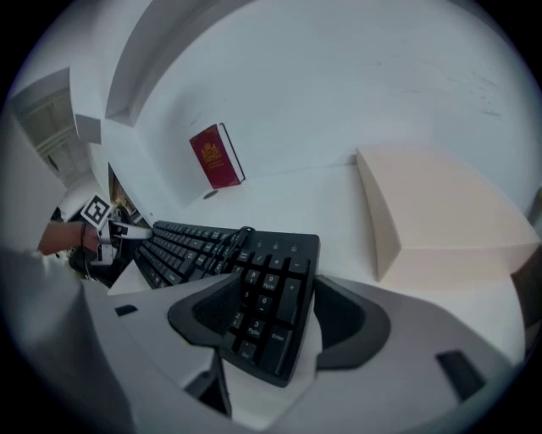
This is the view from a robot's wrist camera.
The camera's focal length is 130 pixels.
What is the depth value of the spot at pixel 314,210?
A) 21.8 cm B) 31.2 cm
A
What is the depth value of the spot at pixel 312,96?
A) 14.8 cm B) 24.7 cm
B
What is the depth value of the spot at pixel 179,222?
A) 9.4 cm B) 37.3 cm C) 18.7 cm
B
